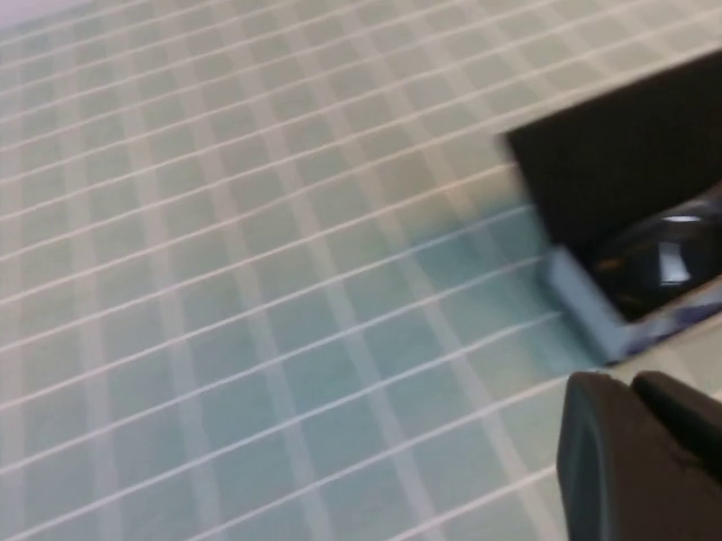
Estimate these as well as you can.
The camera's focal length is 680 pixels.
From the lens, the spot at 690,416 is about 9.3 centimetres away.
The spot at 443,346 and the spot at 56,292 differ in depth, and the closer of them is the spot at 443,346.
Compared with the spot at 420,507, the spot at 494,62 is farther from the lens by 18.7 centimetres.
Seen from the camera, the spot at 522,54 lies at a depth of 50.6 centimetres.
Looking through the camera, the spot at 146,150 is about 49.6 centimetres away.
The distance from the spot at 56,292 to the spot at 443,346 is 24.0 centimetres.
